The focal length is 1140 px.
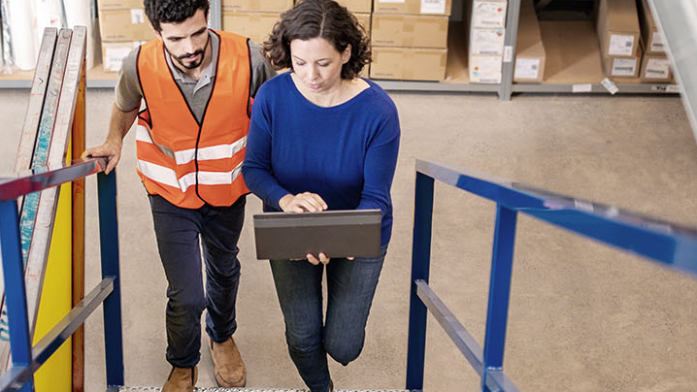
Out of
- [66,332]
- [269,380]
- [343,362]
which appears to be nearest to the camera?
[66,332]

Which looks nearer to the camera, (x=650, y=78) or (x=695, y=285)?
(x=695, y=285)

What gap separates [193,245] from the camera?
369 centimetres

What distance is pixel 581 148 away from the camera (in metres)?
6.35

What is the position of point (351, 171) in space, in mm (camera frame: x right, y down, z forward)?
(8, -69, 3221)

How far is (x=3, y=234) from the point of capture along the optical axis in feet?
7.73

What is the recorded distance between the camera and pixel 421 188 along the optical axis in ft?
12.0

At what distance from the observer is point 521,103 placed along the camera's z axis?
22.3 feet

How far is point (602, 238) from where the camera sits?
1.59 m

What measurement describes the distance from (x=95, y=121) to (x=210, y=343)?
2.21 m

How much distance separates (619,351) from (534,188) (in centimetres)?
285

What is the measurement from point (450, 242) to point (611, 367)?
1048 millimetres

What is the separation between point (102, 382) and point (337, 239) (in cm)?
194

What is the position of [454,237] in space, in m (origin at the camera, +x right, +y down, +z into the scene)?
(0.51, 0.20, 5.51)

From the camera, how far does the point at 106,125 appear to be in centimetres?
631

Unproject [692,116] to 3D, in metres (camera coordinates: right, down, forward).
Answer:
(0.60, -0.14, 2.05)

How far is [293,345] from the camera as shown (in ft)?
11.7

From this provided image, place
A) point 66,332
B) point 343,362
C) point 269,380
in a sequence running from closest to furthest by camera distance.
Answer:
point 66,332
point 343,362
point 269,380

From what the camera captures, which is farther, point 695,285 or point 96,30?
point 96,30

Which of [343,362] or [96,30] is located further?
[96,30]

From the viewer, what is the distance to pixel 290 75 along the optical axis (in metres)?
3.15

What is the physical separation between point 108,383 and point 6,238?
1749 mm

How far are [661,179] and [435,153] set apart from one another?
3.86 feet
